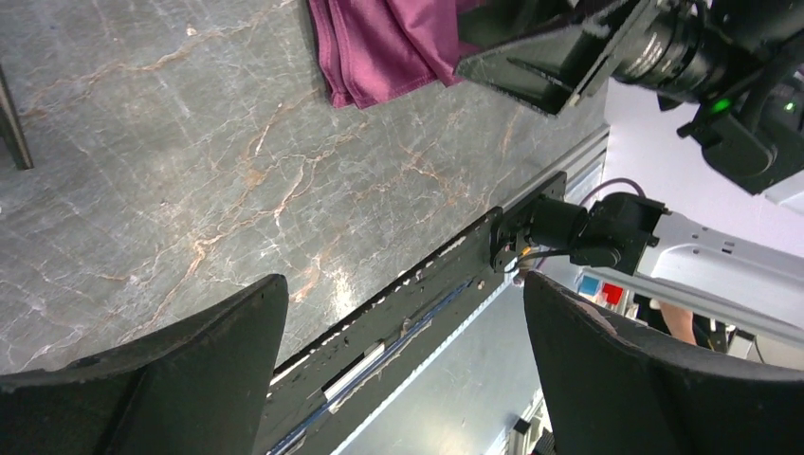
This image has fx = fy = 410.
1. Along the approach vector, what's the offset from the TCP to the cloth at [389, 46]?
19.1 centimeters
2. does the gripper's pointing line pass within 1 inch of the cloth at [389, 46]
Yep
